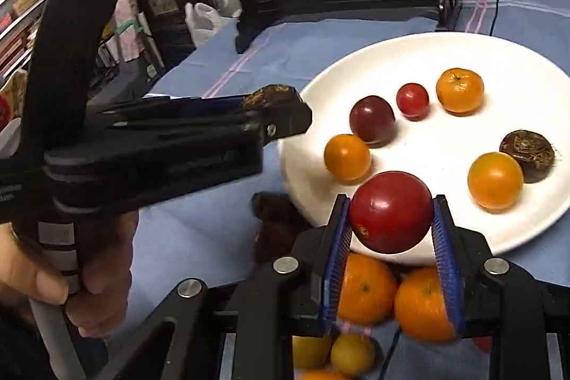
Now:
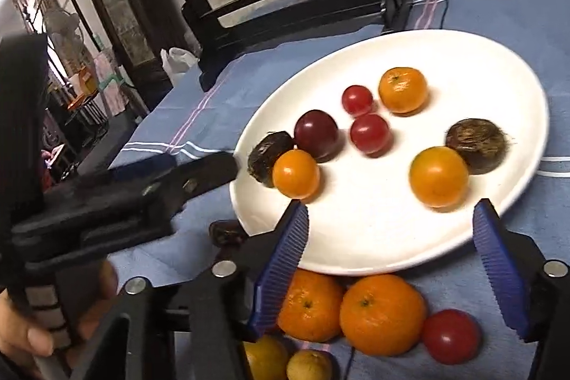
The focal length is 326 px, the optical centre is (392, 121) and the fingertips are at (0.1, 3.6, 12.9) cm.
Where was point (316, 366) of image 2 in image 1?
[362, 349]
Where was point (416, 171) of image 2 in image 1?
[477, 172]
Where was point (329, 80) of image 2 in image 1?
[384, 66]
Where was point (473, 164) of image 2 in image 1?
[526, 173]
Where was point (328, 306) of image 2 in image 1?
[385, 291]
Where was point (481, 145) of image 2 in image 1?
[535, 157]
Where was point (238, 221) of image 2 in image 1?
[288, 197]
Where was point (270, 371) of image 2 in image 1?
[311, 351]
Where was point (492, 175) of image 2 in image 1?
[539, 185]
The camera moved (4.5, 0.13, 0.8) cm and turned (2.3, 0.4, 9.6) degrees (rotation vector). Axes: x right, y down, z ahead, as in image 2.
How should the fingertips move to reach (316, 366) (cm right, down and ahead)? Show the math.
In image 1: (362, 349)
Lens distortion: too large to triangulate
Depth ≈ 13.4 cm
Right of the camera ≈ -4.0 cm
Down from the camera ≈ 13.0 cm
From the fingertips = (right, down, depth) − fingertips = (-4.0, 13.0, 13.4) − (0.1, 3.6, 12.9) = (-4.1, 9.4, 0.5) cm
If I closed now, would that point be between the fingertips? no
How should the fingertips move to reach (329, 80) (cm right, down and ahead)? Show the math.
In image 1: (384, 66)
Lens distortion: small
Without the rotation = (384, 66) rotated by (-2.3, -0.4, -9.6) degrees = (374, 82)
Shift in x = 374 − 329 = 45 px
Pixels from centre = 374 − 392 = -18 px
Depth = (focal length × move right − pixels from centre × move ahead) / shift = (326 × 4.5 − (-18) × 0.8) / 45 = (1467 − (-14.4)) / 45 = 1481.4 / 45 = 32.9 cm
Right of the camera = (x − centre x) × depth / focal length = (329 − 392) × 32.9 / 326 = -6.4 cm
Down from the camera = (y − centre y) × depth / focal length = (80 − 121) × 32.9 / 326 = -4.1 cm
From the fingertips = (right, down, depth) − fingertips = (-6.4, -4.1, 32.9) − (0.1, 3.6, 12.9) = (-6.5, -7.7, 20.0) cm
If I closed now, would that point be between the fingertips? no
